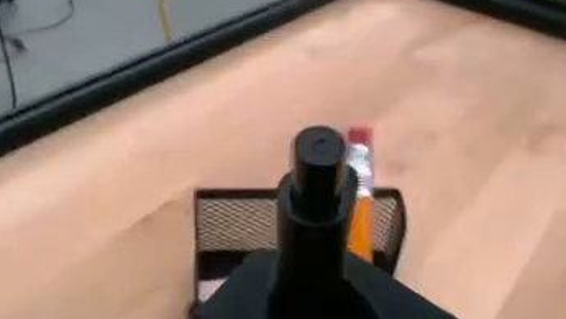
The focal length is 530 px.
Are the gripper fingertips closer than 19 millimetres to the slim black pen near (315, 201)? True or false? false
